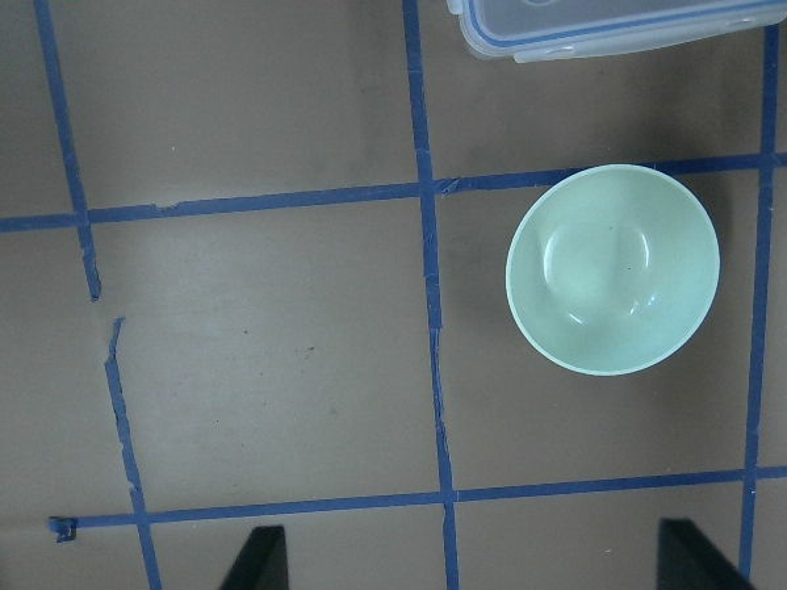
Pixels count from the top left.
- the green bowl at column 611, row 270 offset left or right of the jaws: right by 12.3 centimetres
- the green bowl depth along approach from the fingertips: 28.9 centimetres
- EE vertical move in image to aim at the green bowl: up
